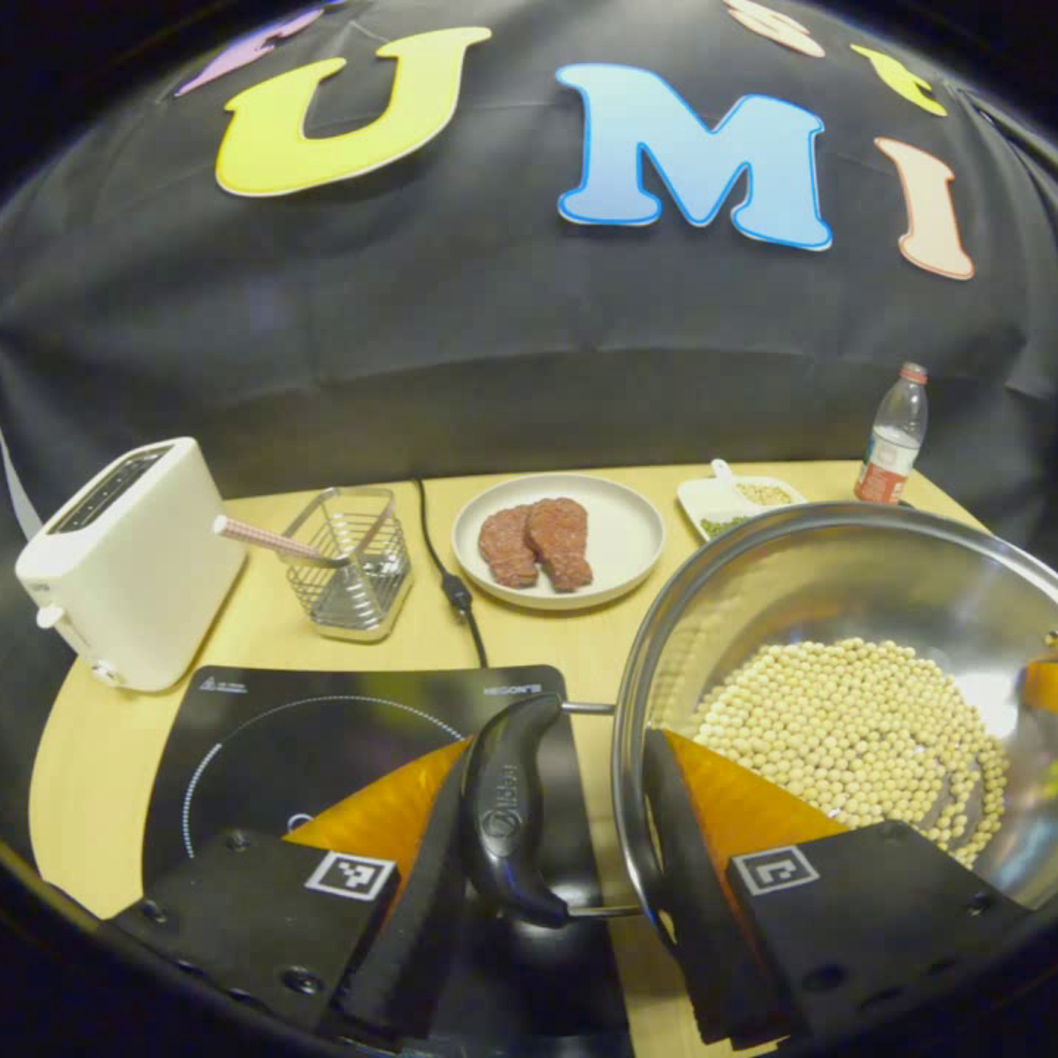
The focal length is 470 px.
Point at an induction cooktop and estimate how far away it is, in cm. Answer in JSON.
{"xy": [306, 735], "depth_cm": 25.0}
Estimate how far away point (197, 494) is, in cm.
38.4
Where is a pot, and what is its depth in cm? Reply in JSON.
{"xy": [864, 691], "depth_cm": 18.6}
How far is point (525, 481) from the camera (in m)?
0.560
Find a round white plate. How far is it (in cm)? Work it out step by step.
Pixel: (614, 522)
Endpoints: (451, 542), (663, 542)
Apparent span = 663 - 451 = 212 px
True span ≈ 22.3 cm
Distance from the camera = focal length * true span / apparent span = 470 * 22.3 / 212 = 49.4 cm
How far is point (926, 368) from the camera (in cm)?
55.2
